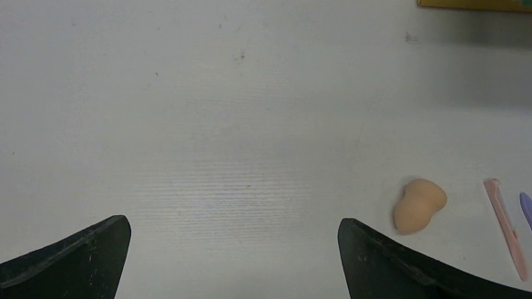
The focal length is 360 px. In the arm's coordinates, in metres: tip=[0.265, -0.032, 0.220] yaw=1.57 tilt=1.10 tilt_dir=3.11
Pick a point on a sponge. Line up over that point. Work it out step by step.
Sponge: at (418, 204)
Spot straight below the gripper: (231, 246)
Gap right in the image ~ 0.175 m
Gap up in the image ~ 0.038 m
Image right, in the arm's axes = (cos(yaw), sin(yaw)) = (cos(1.57), sin(1.57)) = (0.001, 1.000)
Image up, in the arm's axes = (-sin(yaw), cos(yaw)) = (-1.000, 0.001)
Move = gap right * image right + gap up * image up = 0.175 * (0.001, 1.000) + 0.038 * (-1.000, 0.001) = (-0.038, 0.175) m
New position = tip + move = (0.265, -0.032) + (-0.038, 0.175) = (0.227, 0.143) m
Length of the move = sqrt((-0.038)**2 + 0.175**2) = 0.179 m
Already lined up (within 0.02 m)? 0.179 >= 0.02, so no
